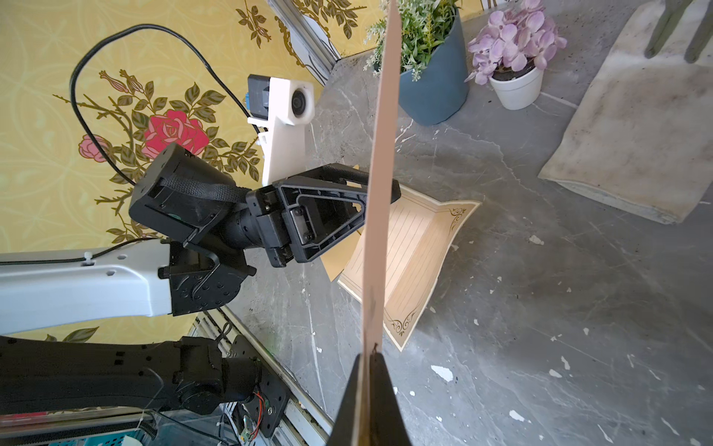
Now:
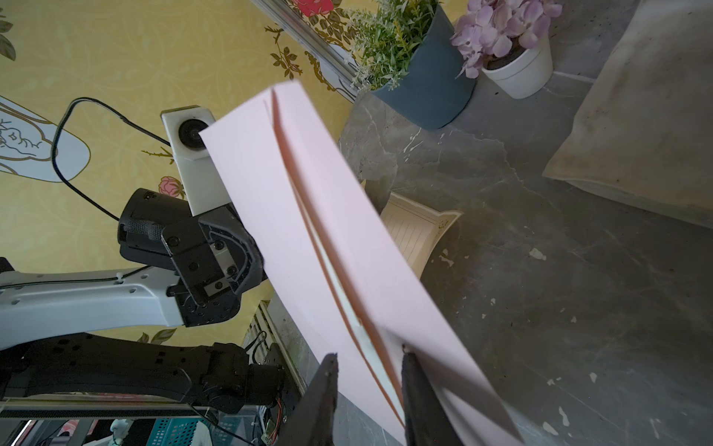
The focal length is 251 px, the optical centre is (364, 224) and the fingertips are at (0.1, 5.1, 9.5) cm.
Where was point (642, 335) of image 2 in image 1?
[619, 298]
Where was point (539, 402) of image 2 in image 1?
[545, 355]
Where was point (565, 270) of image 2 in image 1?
[559, 252]
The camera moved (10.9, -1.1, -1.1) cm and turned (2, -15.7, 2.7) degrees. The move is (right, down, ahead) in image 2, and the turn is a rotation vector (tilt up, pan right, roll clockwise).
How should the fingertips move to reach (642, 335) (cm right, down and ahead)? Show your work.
Match in image 1: (619, 298)
Lens distortion: small
With the camera's turn undone = (619, 298) rotated by (-2, 15.7, -2.7) degrees = (832, 324)
Disparity in x = 832 - 642 = 190 px
Pixels from centre = 832 - 364 = 468 px
Depth = (focal length × move right - pixels from centre × move ahead) / disparity = (251 × 10.9 - 468 × (-1.1)) / 190 = (2735.9 - (-514.8)) / 190 = 3250.7 / 190 = 17.1 cm
Right of the camera ≈ 19.1 cm
Down from the camera ≈ 7.2 cm
From the fingertips = (right, down, depth) - fingertips = (19.1, 7.2, 17.1) - (0.1, 5.1, 9.5) = (19.0, 2.1, 7.6) cm
Would closing now pinch that exact spot? no
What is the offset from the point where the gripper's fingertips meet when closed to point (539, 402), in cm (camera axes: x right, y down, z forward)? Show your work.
Match in image 1: (545, 355)
Lens distortion: small
With the camera's turn undone = (545, 355) rotated by (-2, 15.7, -2.7) degrees = (696, 396)
Disparity in x = 696 - 539 = 157 px
Pixels from centre = 696 - 364 = 332 px
Depth = (focal length × move right - pixels from centre × move ahead) / disparity = (251 × 10.9 - 332 × (-1.1)) / 157 = (2735.9 - (-365.2)) / 157 = 3101.1 / 157 = 19.8 cm
Right of the camera ≈ 13.9 cm
Down from the camera ≈ 13.2 cm
From the fingertips = (right, down, depth) - fingertips = (13.9, 13.2, 19.8) - (0.1, 5.1, 9.5) = (13.8, 8.1, 10.3) cm
Would closing now pinch that exact spot? no
